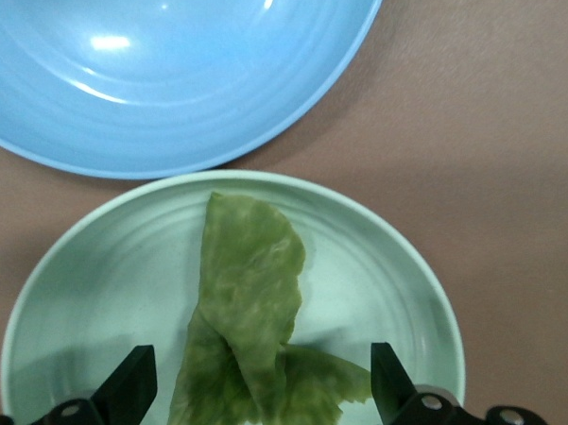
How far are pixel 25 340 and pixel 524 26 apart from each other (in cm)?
24.5

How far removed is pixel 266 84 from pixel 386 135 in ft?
0.18

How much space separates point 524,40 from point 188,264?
175 millimetres

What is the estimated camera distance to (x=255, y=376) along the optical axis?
145 millimetres

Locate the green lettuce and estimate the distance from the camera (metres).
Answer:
(249, 319), 0.142 metres

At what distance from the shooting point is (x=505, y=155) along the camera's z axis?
0.16 meters

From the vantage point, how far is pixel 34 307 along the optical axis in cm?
14.6

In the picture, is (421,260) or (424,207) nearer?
(421,260)

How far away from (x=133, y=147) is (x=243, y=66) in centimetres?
5.5

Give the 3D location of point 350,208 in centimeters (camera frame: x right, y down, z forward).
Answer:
(2.5, -0.2, 13.9)

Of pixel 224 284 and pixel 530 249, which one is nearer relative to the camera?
pixel 224 284

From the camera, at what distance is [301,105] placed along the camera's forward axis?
13.2cm

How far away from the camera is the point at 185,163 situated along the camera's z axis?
0.449 ft

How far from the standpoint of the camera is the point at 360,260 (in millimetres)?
156

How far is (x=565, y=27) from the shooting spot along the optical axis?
152 mm

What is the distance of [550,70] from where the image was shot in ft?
0.51

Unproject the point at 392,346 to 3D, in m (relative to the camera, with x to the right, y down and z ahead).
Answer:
(0.050, 0.061, 0.166)
